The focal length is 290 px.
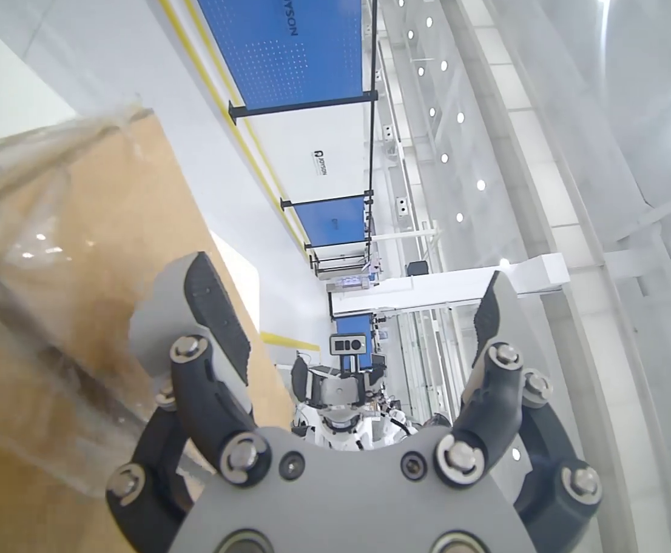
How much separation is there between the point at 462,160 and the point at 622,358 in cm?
611.7

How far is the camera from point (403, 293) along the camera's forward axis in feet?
22.888

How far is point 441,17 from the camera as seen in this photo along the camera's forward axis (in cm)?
792.2

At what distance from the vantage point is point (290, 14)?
158.6 cm

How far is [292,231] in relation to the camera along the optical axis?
4162 millimetres

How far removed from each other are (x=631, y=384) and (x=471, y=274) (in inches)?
142.33

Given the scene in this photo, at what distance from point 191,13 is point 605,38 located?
293.46 inches

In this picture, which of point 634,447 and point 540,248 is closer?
point 634,447

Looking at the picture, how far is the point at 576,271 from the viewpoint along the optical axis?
18.175 feet

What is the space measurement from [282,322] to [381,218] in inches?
214.16

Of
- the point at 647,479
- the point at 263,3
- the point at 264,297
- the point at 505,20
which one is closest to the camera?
the point at 263,3

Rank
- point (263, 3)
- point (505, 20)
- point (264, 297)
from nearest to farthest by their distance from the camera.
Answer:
point (263, 3)
point (264, 297)
point (505, 20)

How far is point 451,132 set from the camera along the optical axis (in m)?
8.171

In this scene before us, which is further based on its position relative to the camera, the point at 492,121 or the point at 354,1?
the point at 492,121

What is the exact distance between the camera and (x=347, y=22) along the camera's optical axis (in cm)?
164.0

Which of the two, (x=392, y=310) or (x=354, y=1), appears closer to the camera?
(x=354, y=1)

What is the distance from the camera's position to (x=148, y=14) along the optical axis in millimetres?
1298

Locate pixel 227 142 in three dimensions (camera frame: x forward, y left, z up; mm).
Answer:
(2188, 823, 1026)

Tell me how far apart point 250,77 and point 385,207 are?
6361mm

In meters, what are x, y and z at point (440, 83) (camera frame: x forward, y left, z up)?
(8.227, -3.167, 5.897)

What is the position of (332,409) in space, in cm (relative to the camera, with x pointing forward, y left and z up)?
(42.5, 0.4, -19.2)

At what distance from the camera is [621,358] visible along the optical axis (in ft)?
15.886

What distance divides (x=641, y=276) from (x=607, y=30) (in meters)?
4.778
